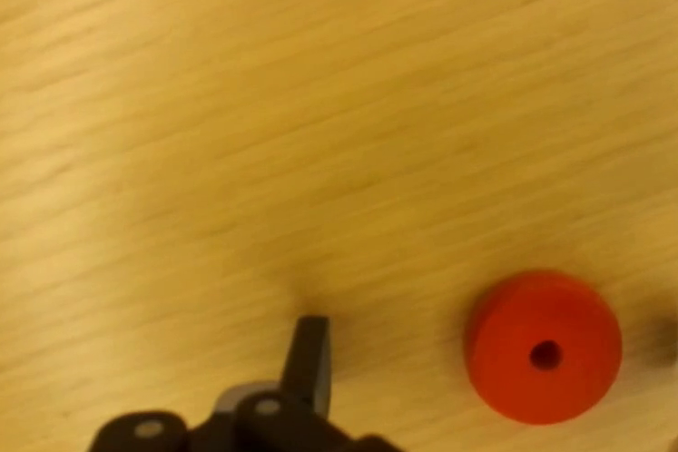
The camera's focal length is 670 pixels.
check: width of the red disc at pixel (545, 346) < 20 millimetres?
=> No
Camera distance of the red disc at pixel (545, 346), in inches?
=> Approximately 6.2 inches
